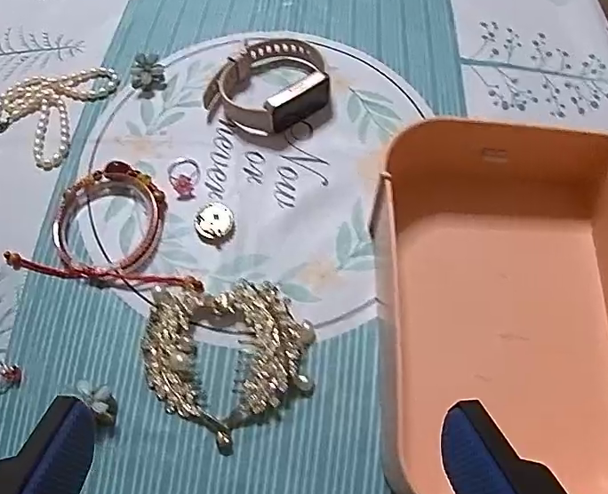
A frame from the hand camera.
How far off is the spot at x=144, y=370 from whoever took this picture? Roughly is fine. 23 cm, roughly.
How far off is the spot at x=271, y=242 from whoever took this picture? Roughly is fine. 26 cm, roughly.
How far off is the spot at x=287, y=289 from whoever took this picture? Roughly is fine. 25 cm, roughly.
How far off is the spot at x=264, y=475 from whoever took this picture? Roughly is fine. 21 cm, roughly.
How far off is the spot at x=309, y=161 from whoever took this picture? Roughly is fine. 28 cm, roughly.
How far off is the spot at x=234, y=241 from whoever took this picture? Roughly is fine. 26 cm, roughly.
